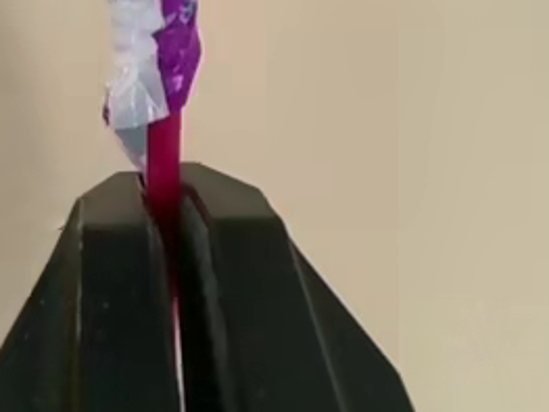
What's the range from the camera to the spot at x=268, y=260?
3 inches, roughly.

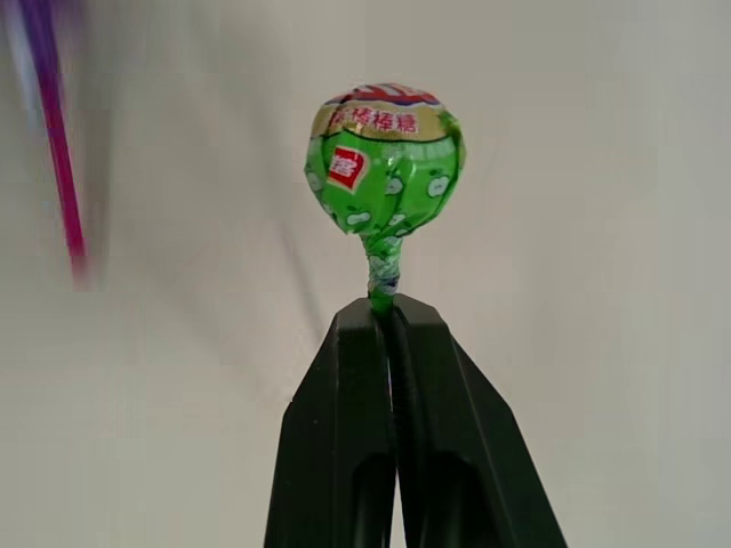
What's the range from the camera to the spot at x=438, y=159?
3 inches, roughly.

